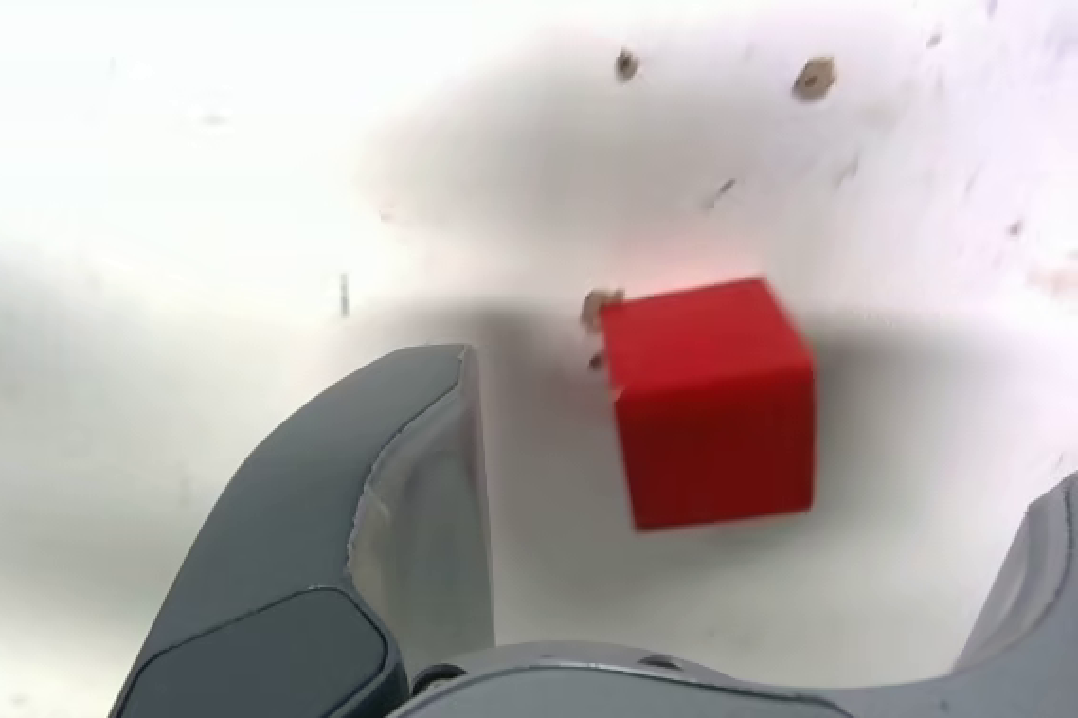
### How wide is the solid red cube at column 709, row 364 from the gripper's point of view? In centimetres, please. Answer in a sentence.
The width of the solid red cube at column 709, row 364 is 3.9 centimeters.

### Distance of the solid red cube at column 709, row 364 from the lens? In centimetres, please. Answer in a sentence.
From the lens, the solid red cube at column 709, row 364 is about 15.0 centimeters away.

